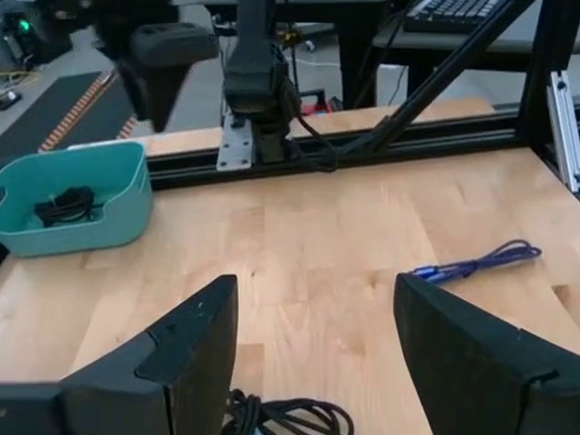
The range from the camera to the spot at pixel [492, 262] is 0.44 metres.
The spot at pixel [150, 155] sits 0.71 metres from the camera.
How much farther the spot at pixel [159, 146] is than the spot at pixel [367, 386] from the camera: 0.37 metres.
As the crow flies, the spot at pixel [446, 100] to the spot at pixel [568, 120] is 0.21 metres.
Seen from the camera, the spot at pixel [446, 100] lies further off than the spot at pixel [27, 182] by about 0.13 metres.
Measured from the camera, the spot at pixel [568, 120] is 0.54 metres away.
A string stretched from the spot at pixel [27, 182] to the spot at pixel [159, 146] would measure 0.21 metres.
